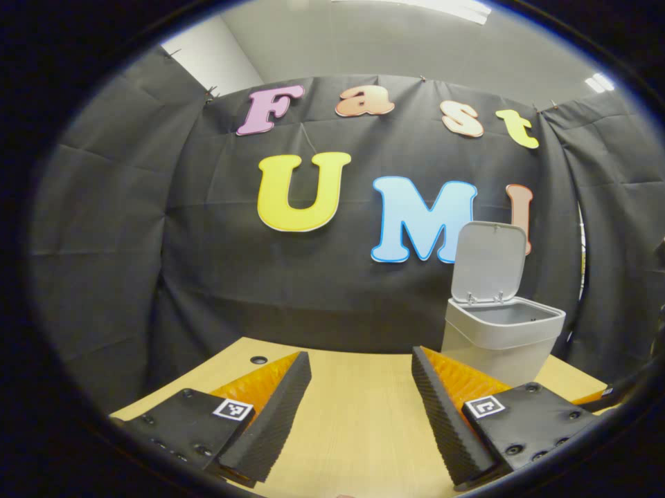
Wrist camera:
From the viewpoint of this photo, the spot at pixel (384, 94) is 747 millimeters away.
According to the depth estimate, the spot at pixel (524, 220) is 652 millimeters from the camera.
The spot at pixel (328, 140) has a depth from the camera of 752 millimeters.
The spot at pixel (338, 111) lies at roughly 767 millimeters from the camera.
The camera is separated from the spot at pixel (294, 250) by 750 millimeters.
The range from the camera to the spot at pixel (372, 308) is 731 millimeters.
